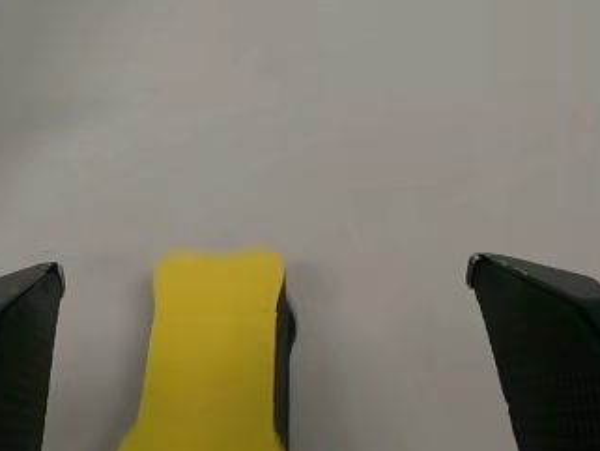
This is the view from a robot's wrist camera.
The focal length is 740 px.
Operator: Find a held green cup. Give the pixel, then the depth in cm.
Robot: I can't tell, because I don't see any held green cup.
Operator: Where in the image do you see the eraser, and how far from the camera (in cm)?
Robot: (210, 392), 16.6 cm
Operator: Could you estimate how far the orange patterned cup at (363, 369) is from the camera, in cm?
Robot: There isn't an orange patterned cup in this view.
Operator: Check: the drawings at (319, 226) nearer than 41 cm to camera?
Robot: I can't spot any drawings.
